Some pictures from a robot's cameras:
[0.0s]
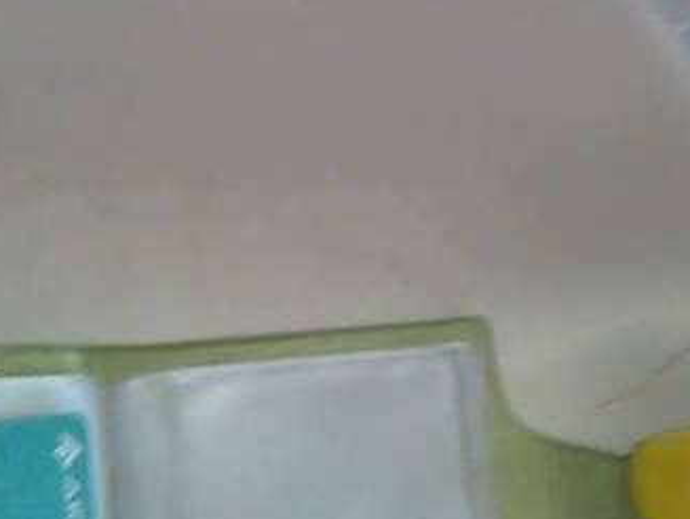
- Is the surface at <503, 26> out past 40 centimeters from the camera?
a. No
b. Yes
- a
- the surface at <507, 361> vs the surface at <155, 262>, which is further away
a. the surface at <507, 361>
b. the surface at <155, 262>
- a
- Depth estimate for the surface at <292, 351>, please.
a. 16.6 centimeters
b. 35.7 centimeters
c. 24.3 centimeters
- a
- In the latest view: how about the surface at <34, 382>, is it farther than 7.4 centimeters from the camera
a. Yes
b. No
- a
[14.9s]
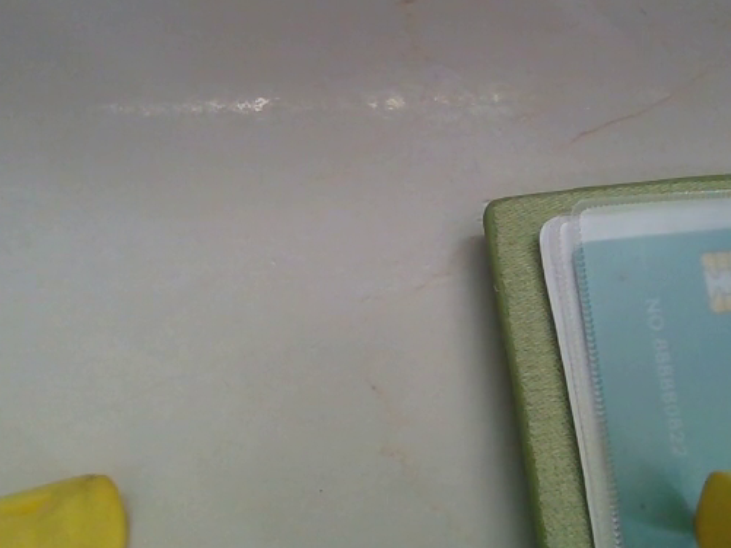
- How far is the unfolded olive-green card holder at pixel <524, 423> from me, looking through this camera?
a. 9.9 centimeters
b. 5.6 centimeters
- a
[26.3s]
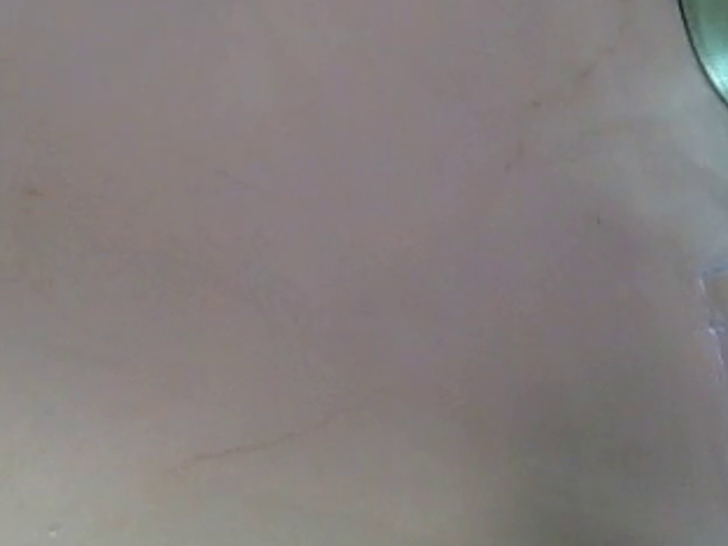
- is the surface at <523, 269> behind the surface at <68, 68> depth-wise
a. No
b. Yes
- b
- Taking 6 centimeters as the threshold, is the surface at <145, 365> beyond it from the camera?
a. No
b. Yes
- b
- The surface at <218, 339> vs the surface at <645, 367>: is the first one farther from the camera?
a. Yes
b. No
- b
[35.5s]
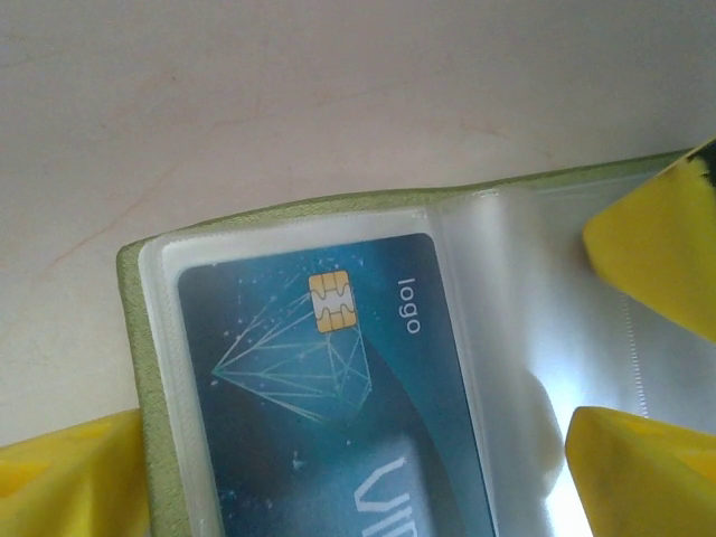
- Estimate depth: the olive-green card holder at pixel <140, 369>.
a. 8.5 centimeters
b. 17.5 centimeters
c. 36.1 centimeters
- a
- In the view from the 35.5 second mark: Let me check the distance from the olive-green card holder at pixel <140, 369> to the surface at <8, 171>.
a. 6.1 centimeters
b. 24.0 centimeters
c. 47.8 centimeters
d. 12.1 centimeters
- a
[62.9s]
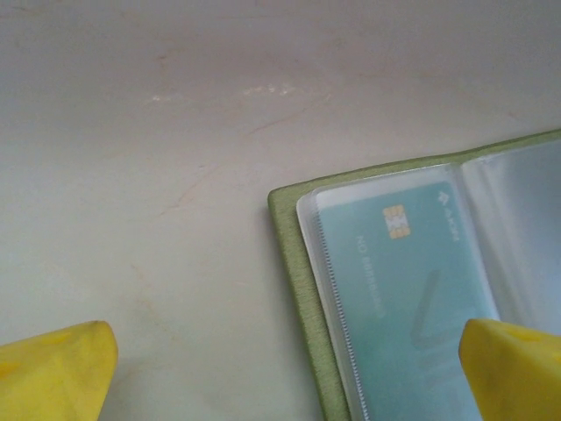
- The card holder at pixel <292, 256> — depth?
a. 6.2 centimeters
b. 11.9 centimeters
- b
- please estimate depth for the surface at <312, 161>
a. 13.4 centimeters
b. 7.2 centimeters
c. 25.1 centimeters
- a
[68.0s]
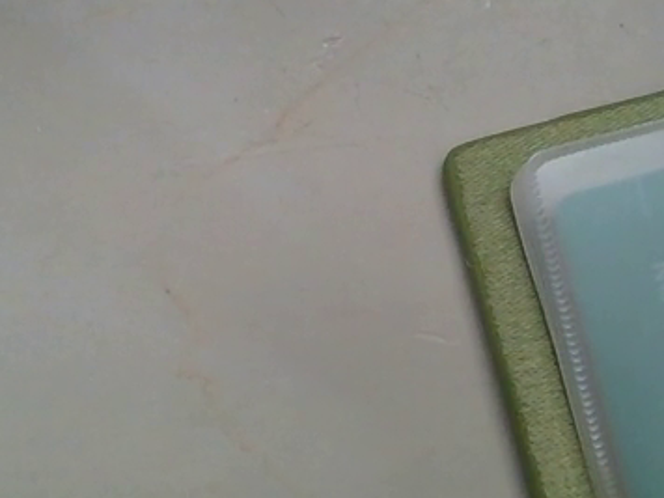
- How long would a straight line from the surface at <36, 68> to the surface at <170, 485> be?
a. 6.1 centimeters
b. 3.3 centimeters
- a
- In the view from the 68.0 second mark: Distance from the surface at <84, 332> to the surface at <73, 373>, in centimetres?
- 0.6 centimeters
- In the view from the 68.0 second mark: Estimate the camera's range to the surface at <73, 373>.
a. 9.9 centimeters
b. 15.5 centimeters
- a
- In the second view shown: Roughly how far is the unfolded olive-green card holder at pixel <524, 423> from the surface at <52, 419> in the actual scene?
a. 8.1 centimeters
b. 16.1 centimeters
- a
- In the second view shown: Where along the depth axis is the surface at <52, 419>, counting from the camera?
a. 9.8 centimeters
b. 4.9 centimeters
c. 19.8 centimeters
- a
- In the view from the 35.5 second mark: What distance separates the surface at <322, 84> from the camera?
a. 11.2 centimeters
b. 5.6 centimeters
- a
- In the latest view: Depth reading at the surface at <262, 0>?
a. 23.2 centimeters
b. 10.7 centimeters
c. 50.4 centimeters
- b
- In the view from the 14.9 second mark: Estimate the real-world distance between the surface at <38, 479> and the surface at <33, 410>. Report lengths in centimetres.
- 1.2 centimeters
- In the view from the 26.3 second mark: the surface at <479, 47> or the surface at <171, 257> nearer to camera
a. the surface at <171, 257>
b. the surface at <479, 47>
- a
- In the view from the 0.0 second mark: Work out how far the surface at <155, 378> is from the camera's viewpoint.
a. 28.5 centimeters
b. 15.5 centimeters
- b
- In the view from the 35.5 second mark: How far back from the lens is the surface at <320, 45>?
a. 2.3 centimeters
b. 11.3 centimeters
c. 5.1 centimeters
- b
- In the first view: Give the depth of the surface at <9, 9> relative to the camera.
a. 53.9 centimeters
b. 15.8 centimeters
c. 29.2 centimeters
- b
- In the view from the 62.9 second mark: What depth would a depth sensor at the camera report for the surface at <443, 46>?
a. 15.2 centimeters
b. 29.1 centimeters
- a
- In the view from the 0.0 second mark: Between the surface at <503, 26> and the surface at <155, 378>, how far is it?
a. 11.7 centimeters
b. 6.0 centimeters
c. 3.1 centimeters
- a
